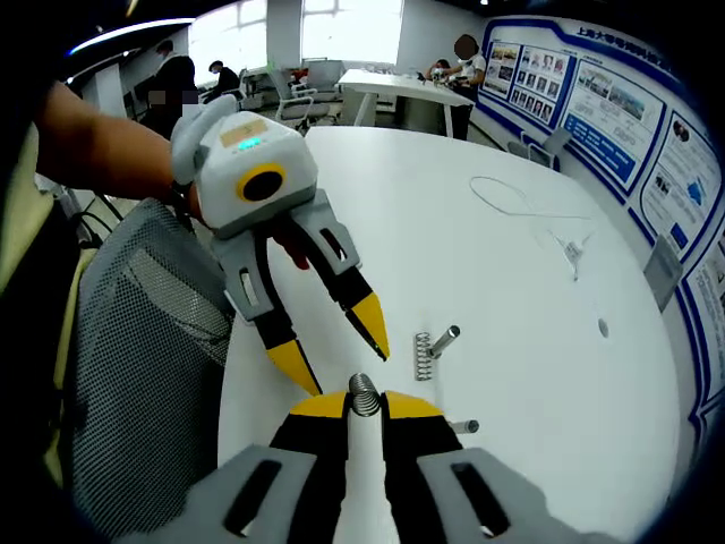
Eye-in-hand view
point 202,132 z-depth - 9 centimetres.
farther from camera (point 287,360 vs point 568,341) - Point 568,341.
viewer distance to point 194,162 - 10 centimetres.
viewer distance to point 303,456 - 5 centimetres.
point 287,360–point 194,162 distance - 13 centimetres.
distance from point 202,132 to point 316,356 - 22 centimetres.
